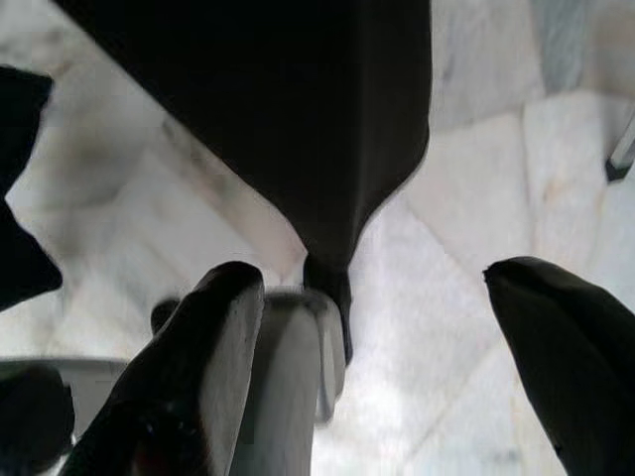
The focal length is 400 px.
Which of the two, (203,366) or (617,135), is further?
(617,135)

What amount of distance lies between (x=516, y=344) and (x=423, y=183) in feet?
1.80

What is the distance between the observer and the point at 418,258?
0.62 m

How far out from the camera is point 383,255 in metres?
0.63

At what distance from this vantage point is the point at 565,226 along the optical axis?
0.62 m

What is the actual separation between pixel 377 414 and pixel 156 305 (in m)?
0.41

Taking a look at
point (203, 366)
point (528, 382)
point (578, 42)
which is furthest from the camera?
point (578, 42)

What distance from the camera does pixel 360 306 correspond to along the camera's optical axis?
63.6cm

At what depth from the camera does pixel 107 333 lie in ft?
2.20

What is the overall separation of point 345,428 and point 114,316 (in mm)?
427

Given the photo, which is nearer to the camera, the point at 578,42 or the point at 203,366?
the point at 203,366

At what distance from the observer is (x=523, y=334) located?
8.7cm

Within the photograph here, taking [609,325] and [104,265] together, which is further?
[104,265]

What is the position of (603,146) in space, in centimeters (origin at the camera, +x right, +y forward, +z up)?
(43.4, 60.0, 13.2)

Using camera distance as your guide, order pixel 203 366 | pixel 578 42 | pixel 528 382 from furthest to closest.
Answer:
1. pixel 578 42
2. pixel 528 382
3. pixel 203 366

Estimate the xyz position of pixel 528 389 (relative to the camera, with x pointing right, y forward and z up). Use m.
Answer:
(0.046, 0.086, -0.034)

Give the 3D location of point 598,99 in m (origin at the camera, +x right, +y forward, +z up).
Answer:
(0.420, 0.591, 0.200)

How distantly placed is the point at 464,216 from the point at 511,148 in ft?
0.41

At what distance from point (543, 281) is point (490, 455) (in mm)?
700

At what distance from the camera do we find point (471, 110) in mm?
604

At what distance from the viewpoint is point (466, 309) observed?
2.057ft

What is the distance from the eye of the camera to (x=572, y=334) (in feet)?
0.23

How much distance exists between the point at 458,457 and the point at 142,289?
0.59 metres
